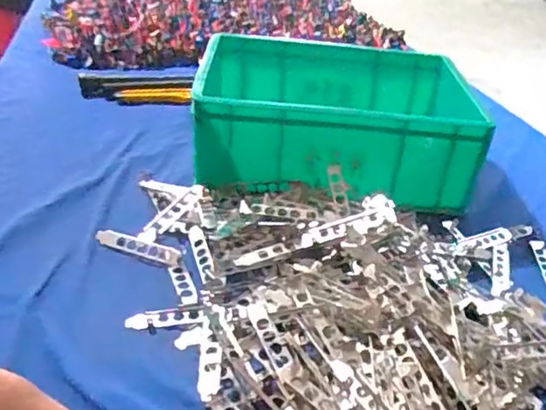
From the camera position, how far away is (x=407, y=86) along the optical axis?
1034 mm

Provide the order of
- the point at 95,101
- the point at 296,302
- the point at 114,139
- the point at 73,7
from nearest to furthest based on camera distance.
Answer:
the point at 296,302 → the point at 114,139 → the point at 95,101 → the point at 73,7

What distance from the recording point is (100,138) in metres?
0.938

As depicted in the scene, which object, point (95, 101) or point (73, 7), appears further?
point (73, 7)

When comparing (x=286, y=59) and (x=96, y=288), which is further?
(x=286, y=59)

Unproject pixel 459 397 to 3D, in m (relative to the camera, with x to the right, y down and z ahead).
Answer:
(0.167, 0.172, 0.510)

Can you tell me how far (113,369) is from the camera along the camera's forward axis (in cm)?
55.0

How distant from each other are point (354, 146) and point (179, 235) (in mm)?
261

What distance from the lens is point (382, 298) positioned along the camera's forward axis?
1.940ft

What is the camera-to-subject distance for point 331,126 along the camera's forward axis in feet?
2.544

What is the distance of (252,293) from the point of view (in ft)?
2.065

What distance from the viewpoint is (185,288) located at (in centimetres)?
63.8

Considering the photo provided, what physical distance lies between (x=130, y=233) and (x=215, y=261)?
0.117 metres

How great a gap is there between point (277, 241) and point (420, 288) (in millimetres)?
182

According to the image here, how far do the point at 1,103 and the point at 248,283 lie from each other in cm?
64.0

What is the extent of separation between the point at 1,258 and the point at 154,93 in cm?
55.5

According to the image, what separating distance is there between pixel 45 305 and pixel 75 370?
9.8 centimetres

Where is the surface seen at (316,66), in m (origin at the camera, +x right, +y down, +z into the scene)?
(0.077, -0.241, 1.021)

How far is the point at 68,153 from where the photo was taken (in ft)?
2.899

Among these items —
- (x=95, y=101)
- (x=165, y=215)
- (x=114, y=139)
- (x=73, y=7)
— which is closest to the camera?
(x=165, y=215)

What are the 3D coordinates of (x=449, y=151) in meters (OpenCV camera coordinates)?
(0.242, -0.073, 0.791)

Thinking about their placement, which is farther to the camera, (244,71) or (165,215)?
(244,71)

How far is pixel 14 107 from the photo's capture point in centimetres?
102.8
